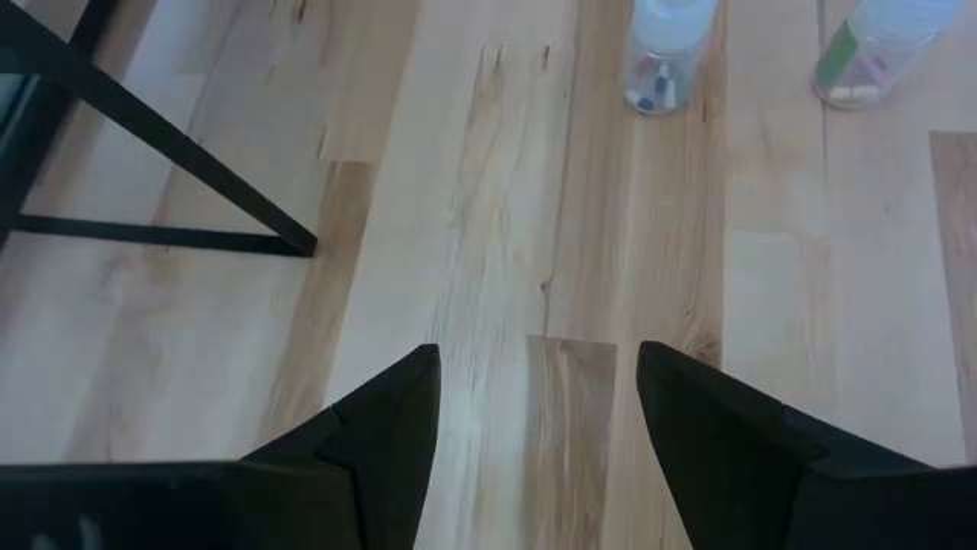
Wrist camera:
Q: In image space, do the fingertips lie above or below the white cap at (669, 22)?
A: Below.
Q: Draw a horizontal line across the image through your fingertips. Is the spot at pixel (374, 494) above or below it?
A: Below.
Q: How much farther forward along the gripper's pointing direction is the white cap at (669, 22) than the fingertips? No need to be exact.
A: 13 cm forward.
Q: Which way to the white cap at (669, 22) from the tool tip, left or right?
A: Right.
